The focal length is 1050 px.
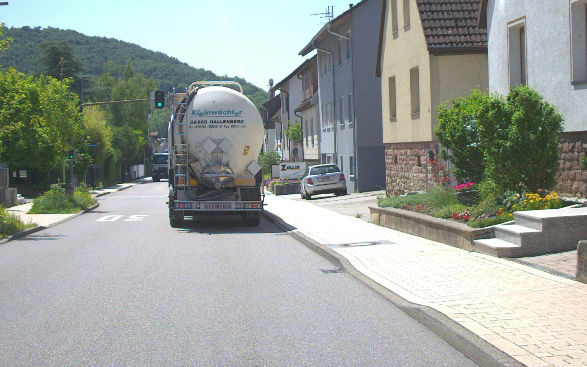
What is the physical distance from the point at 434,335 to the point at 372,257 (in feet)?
22.2

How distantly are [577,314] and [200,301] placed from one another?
4489mm

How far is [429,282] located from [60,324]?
189 inches

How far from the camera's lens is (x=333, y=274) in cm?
1512

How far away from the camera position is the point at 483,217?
1806 cm

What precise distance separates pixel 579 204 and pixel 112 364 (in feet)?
34.9

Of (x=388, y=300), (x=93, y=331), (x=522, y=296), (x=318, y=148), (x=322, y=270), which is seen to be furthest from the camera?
(x=318, y=148)

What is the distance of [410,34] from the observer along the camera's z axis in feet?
110

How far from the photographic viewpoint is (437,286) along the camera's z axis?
12.5 metres

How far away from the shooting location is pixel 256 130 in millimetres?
26780

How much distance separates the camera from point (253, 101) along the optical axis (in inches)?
1060

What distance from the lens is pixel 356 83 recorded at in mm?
46861

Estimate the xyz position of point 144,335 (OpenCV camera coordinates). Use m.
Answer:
(-1.33, 1.39, 9.45)

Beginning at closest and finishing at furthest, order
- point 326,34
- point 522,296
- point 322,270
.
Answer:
point 522,296 < point 322,270 < point 326,34

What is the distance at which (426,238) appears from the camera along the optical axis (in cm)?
1932

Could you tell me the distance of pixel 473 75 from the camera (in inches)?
1159

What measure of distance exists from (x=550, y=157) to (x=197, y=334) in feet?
29.0

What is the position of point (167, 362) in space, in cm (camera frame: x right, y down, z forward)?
(-97, 141, 816)

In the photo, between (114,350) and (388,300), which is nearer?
(114,350)

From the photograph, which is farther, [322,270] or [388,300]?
[322,270]

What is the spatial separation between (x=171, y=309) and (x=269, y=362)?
3.40 meters

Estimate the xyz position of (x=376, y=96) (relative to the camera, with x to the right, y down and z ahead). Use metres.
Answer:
(3.58, -3.51, 44.31)

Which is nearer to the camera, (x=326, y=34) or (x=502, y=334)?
(x=502, y=334)
